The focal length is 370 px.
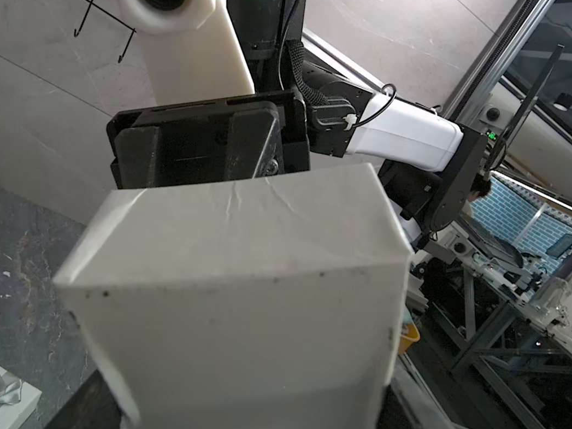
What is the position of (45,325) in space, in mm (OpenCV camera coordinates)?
(-301, 129, 440)

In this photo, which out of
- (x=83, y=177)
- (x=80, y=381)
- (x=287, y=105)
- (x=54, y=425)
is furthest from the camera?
(x=83, y=177)

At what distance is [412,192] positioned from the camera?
46.4 cm

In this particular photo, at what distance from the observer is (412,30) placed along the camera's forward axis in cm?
69.5

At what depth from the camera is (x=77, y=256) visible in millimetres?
65

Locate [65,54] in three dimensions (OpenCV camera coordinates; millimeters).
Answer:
(-385, -261, 585)

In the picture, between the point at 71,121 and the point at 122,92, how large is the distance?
108 mm

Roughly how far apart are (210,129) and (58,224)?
57.9cm

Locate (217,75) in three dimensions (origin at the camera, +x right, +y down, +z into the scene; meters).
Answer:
(-0.032, -0.060, 0.162)

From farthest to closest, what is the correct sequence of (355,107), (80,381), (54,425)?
(80,381)
(355,107)
(54,425)

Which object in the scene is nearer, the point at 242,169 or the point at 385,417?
the point at 385,417

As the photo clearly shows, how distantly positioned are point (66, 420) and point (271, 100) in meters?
0.139

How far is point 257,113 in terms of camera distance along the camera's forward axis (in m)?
0.151

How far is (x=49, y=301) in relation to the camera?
0.470 meters

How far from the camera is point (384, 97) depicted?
13.39 inches

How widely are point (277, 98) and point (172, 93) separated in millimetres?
50

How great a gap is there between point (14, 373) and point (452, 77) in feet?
2.718

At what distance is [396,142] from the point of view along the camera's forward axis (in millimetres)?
376

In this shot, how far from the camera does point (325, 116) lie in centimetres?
27.2

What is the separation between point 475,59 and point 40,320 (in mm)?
846

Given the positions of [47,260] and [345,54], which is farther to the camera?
[345,54]

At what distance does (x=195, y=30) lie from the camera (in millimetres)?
144

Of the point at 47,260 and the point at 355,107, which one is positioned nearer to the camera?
the point at 355,107
